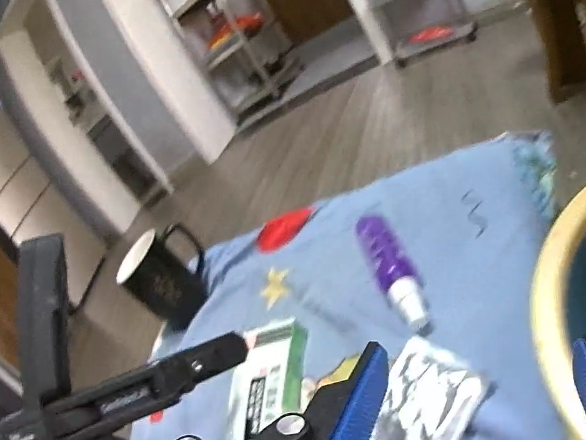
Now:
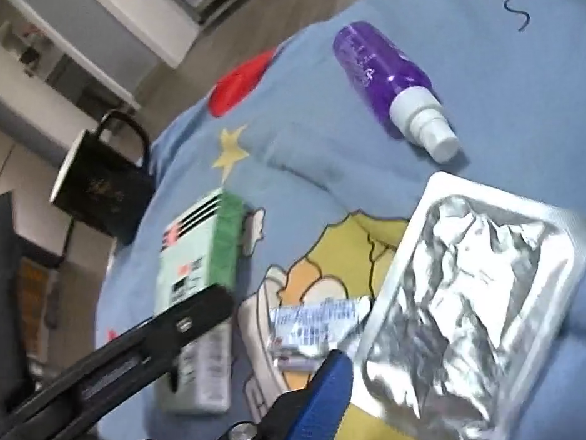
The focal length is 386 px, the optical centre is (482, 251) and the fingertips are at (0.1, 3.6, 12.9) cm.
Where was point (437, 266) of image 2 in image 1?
[406, 390]
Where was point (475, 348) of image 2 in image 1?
[421, 436]
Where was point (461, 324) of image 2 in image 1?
[415, 422]
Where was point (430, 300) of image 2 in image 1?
[400, 408]
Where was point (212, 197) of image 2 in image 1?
[285, 325]
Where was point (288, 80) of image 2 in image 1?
[321, 240]
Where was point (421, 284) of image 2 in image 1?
[396, 398]
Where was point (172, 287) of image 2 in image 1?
[251, 380]
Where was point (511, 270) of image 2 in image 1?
[445, 396]
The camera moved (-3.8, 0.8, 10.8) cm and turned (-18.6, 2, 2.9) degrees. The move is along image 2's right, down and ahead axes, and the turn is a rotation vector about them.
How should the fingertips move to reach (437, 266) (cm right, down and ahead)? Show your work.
Same point in image 1: (406, 390)
Lens distortion: too large to triangulate
Depth ≈ 13.5 cm
Right of the camera = (x - centre x) · depth / focal length = (437 - 482) · 13.5 / 386 = -1.6 cm
Down from the camera = (y - centre y) · depth / focal length = (266 - 251) · 13.5 / 386 = 0.5 cm
From the fingertips = (right, down, depth) - fingertips = (-1.6, 0.5, 13.5) - (0.1, 3.6, 12.9) = (-1.7, -3.1, 0.6) cm
If I closed now, would that point be between the fingertips? no
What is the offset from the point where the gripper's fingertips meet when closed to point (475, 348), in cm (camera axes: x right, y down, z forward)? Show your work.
Same point in image 1: (421, 436)
Lens distortion: too large to triangulate
Depth ≈ 12.2 cm
Right of the camera = (x - centre x) · depth / focal length = (475 - 482) · 12.2 / 386 = -0.2 cm
Down from the camera = (y - centre y) · depth / focal length = (348 - 251) · 12.2 / 386 = 3.1 cm
From the fingertips = (right, down, depth) - fingertips = (-0.2, 3.1, 12.2) - (0.1, 3.6, 12.9) = (-0.3, -0.5, -0.7) cm
If I closed now, would that point be between the fingertips? yes
